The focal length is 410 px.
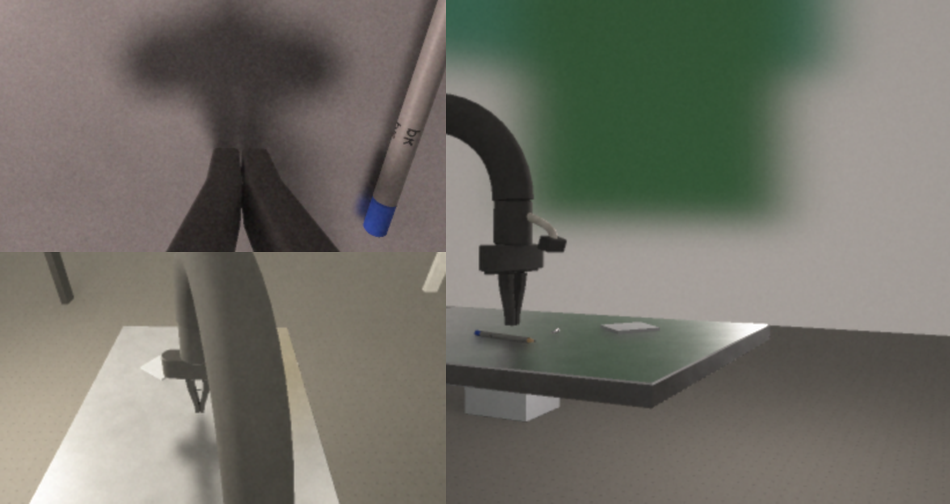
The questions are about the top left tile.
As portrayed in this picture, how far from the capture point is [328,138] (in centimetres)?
15.6

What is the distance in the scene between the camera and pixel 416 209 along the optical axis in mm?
169

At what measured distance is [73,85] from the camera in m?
0.146

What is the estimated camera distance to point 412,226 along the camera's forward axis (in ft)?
0.565

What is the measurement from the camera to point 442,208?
16.9 centimetres

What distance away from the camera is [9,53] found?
0.464 ft
